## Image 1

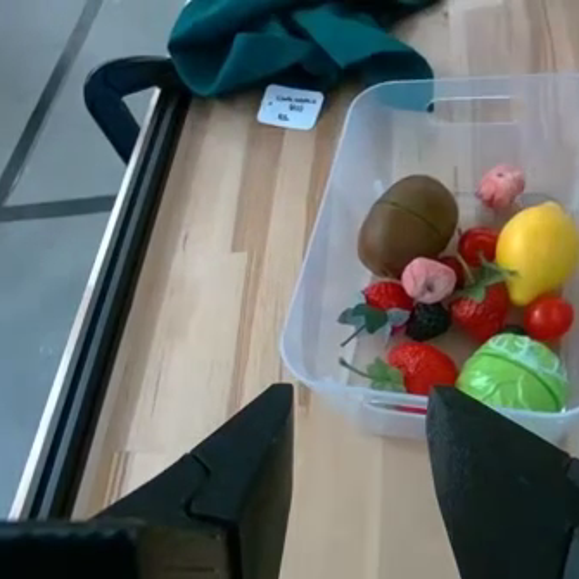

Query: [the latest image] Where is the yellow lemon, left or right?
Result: Right.
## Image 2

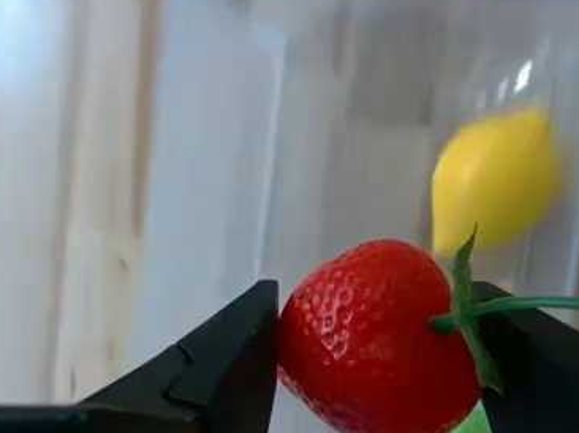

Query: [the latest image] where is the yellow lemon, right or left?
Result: Right.
